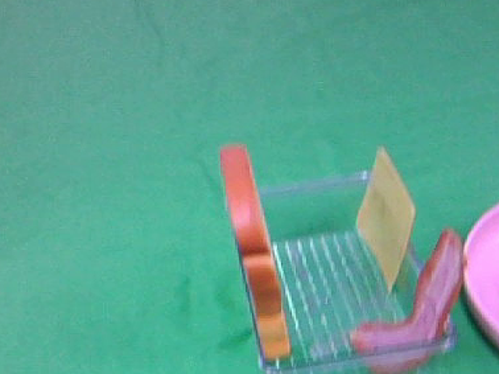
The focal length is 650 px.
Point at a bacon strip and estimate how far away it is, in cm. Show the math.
Pixel: (438, 286)
Opposite edges: (370, 368), (461, 266)
Size in the image = √((461 - 370)² + (368 - 266)²) = 137 px
Physical size ≈ 9.6 cm
Depth = focal length · physical size / size in the image = 650 · 9.6 / 137 = 45.5 cm
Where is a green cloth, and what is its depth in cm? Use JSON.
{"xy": [54, 276], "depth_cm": 58.0}
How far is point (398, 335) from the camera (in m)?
0.486
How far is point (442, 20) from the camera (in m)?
0.923
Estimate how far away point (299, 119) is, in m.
0.751
